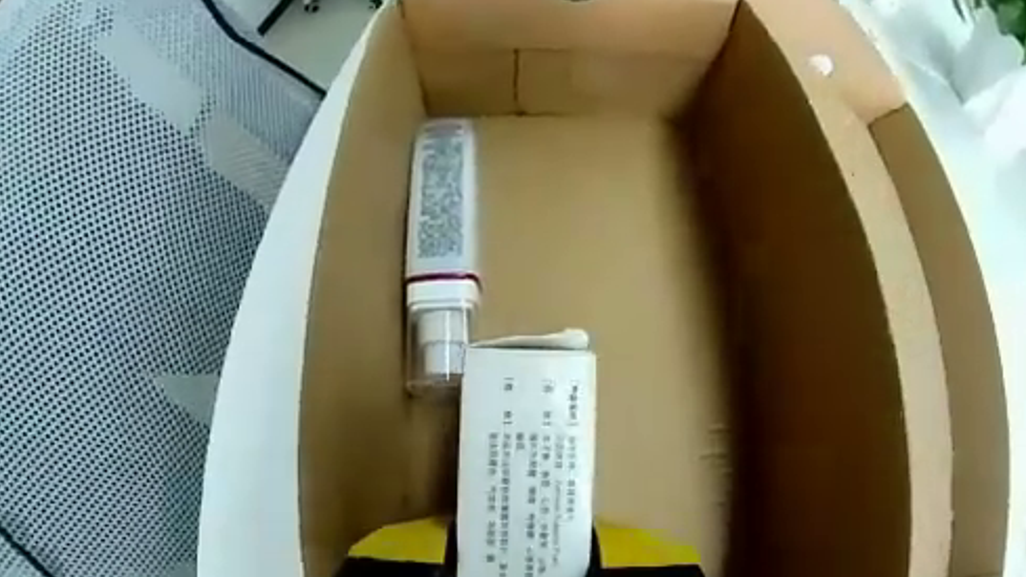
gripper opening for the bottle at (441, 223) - 2.8 cm.
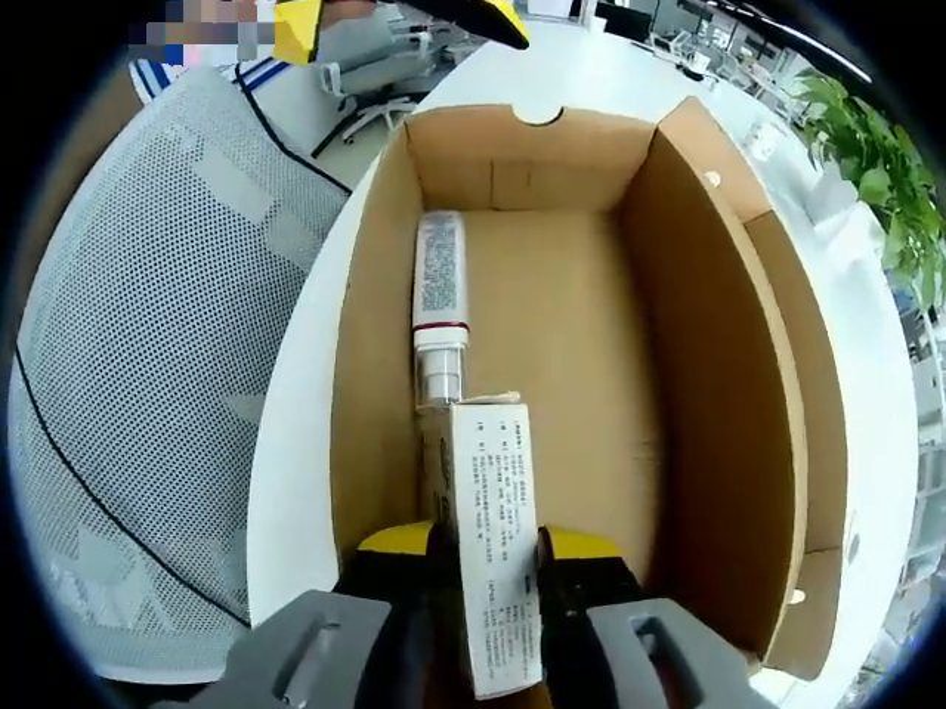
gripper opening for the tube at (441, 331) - 2.7 cm.
